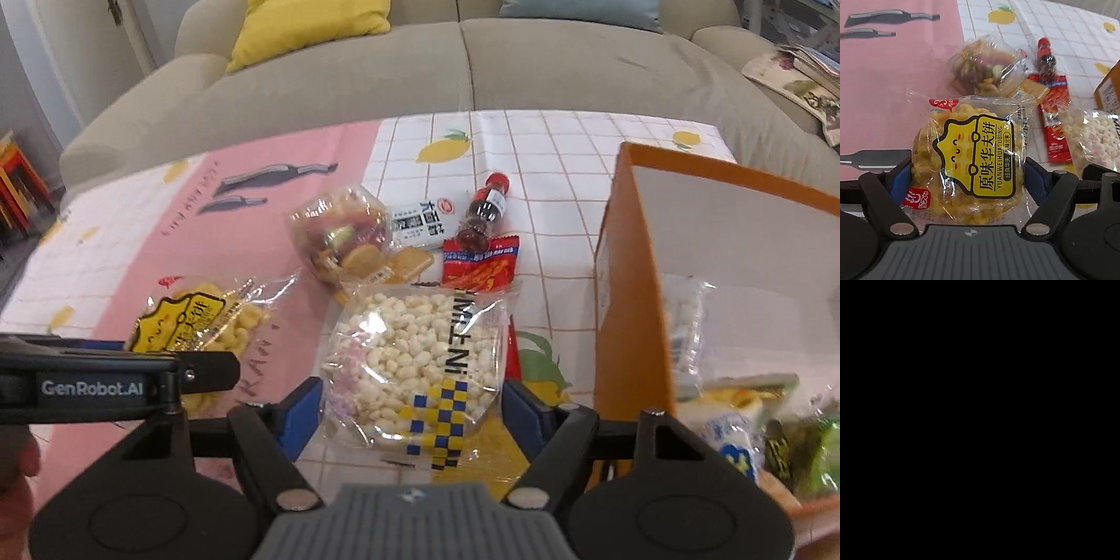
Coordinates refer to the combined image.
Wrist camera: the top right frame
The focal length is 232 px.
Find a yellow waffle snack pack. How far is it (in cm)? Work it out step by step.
Location: (969, 160)
Endpoints: (911, 156), (1023, 161)
Apparent size = √((1023 - 911)² + (161 - 156)²) = 112 px
Actual size ≈ 6.8 cm
Distance from the camera = focal length · actual size / apparent size = 232 · 6.8 / 112 = 14.1 cm
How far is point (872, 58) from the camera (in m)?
0.312
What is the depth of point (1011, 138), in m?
0.143
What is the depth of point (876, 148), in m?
0.241
